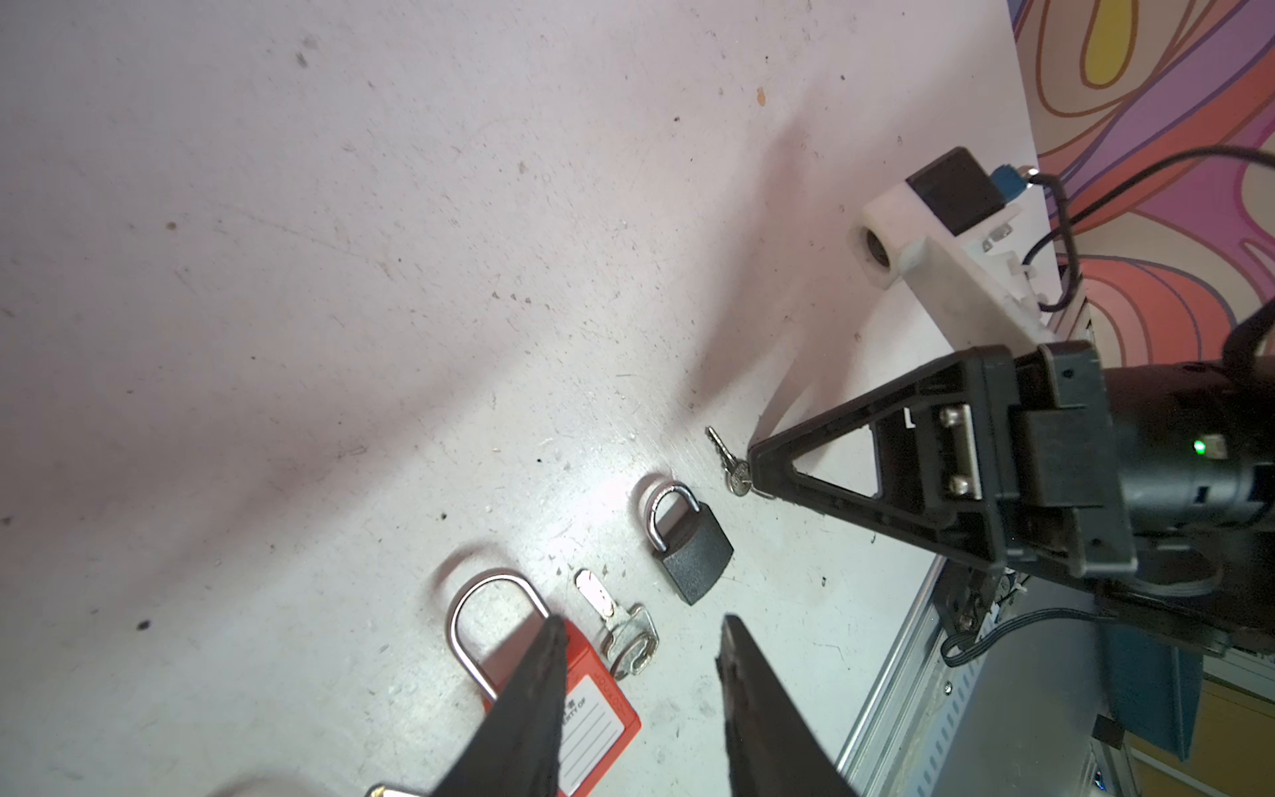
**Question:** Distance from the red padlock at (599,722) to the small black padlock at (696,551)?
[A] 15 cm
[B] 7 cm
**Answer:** [B] 7 cm

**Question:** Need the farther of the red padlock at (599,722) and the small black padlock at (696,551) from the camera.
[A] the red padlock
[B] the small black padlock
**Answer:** [B] the small black padlock

